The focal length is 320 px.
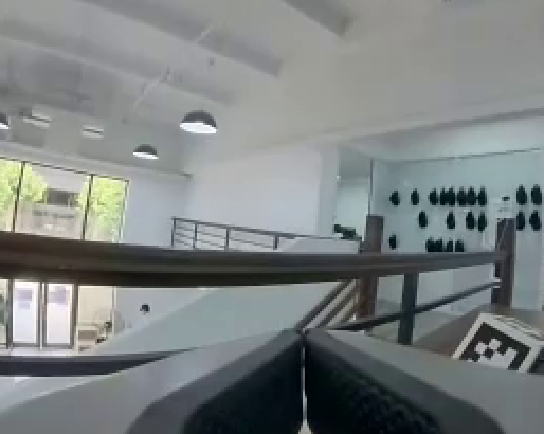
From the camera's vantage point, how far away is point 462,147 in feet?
13.601

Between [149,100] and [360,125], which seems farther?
[149,100]

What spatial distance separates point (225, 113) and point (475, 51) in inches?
193.30

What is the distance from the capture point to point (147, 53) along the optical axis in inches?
185.34

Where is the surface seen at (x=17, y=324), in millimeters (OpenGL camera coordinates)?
(-6089, -2712, -6624)

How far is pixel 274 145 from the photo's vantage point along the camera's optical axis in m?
4.909

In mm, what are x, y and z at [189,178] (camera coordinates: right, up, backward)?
(-1990, 894, -7588)

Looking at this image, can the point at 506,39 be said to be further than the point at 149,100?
No

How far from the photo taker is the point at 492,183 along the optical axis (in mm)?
3983

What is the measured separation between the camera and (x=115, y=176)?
23.169ft

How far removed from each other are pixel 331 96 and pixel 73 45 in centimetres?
416.5

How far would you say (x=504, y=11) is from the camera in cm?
220.6

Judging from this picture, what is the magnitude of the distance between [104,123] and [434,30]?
6.097 metres

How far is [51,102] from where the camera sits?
5.655m

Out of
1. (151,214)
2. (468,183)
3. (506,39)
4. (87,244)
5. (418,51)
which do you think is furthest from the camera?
(151,214)

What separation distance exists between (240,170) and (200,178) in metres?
1.615

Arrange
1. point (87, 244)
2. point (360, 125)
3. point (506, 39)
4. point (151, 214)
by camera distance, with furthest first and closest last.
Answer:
1. point (151, 214)
2. point (360, 125)
3. point (506, 39)
4. point (87, 244)

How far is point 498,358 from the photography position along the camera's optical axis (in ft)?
0.715

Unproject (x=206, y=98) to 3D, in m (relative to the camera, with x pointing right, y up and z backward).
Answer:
(-1.259, 2.204, -5.720)

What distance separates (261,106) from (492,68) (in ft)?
12.306

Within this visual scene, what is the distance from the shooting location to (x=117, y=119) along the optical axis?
656.0 centimetres

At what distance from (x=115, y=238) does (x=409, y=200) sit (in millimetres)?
6609

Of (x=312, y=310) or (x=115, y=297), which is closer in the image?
(x=312, y=310)
